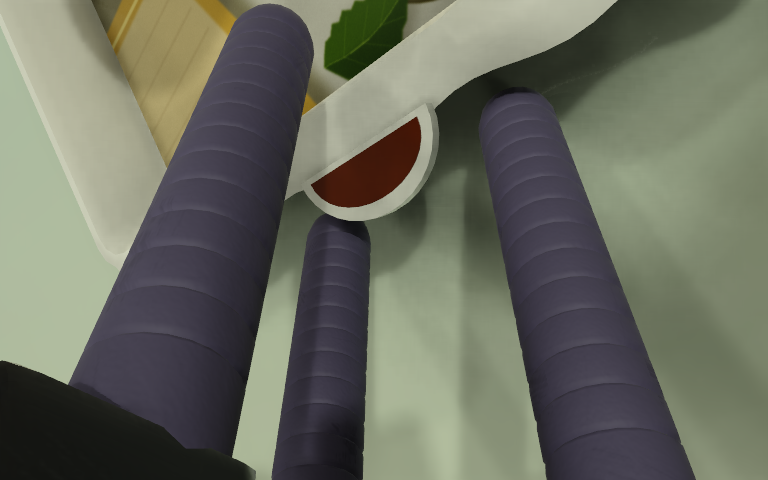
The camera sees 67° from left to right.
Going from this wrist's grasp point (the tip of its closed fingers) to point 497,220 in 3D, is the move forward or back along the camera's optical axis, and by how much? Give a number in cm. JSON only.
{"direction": "back", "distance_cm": 3.3}

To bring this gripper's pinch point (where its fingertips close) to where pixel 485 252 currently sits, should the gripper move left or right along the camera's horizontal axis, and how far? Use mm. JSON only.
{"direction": "right", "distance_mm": 29}

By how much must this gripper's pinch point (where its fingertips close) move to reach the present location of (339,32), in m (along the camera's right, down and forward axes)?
(-0.011, -0.032, 0.027)

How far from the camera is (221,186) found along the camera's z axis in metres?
0.07

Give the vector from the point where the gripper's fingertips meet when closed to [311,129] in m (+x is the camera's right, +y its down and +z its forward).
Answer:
(-0.016, 0.000, 0.002)

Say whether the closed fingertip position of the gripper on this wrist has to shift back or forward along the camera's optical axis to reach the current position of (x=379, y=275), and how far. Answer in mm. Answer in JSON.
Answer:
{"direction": "forward", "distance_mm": 39}

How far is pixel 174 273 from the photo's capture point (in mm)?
60

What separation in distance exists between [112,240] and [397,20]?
11.9 cm

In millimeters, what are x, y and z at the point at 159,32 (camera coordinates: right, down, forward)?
(-78, -73, 202)

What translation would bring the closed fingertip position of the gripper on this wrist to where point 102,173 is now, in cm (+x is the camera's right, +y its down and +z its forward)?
(-9.6, 0.4, 6.3)

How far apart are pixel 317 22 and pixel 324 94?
20mm

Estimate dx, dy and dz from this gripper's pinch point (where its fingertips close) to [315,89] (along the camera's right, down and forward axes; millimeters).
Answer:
(-19, -18, 35)

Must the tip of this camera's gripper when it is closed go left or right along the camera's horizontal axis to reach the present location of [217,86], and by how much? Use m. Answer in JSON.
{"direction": "left", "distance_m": 0.024}

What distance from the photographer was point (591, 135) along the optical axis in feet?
0.45

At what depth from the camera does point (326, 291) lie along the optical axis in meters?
0.13

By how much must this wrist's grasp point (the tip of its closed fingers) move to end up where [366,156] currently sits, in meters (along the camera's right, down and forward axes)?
(-0.002, 0.008, -0.008)

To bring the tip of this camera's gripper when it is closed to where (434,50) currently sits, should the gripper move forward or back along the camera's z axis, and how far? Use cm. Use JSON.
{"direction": "back", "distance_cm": 1.8}

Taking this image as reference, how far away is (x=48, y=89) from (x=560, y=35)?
176mm

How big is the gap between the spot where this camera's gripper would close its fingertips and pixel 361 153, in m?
0.01

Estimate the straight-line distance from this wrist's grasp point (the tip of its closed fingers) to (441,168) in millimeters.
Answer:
29
